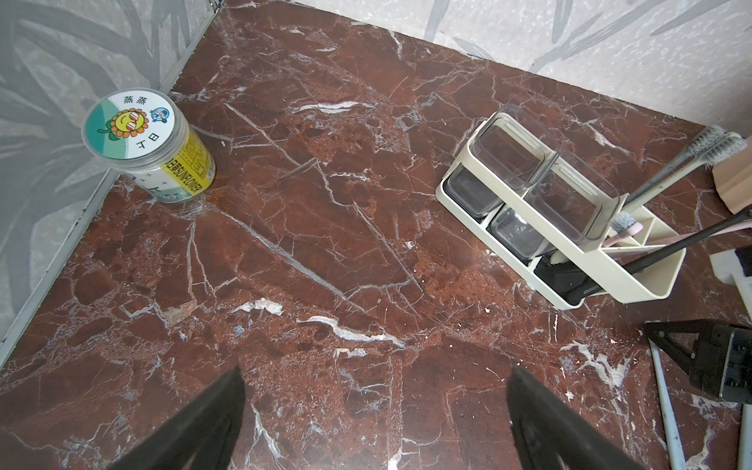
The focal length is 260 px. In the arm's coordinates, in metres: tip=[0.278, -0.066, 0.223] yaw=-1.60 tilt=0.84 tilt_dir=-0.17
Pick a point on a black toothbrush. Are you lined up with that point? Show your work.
Black toothbrush: pixel (656, 257)
Where the gripper would land if lowered straight down: (343, 354)
Error right in the picture ≈ 0.303 m
Error up in the picture ≈ 0.085 m
Picture right, in the arm's axes = (cos(yaw), sin(yaw)) = (cos(-1.60), sin(-1.60)) = (-0.029, -1.000)
Picture up, in the arm's axes = (-sin(yaw), cos(yaw)) = (1.000, -0.029)
Move = error right · picture right + error up · picture up = 0.303 · (-0.029, -1.000) + 0.085 · (1.000, -0.029) = (0.076, -0.305) m
Target = tip + move = (0.278, -0.066) + (0.076, -0.305) = (0.354, -0.371) m
Length of the move = √(0.076² + (-0.305)²) = 0.314 m
Lined up (within 0.02 m)? 0.314 ≥ 0.02, so no
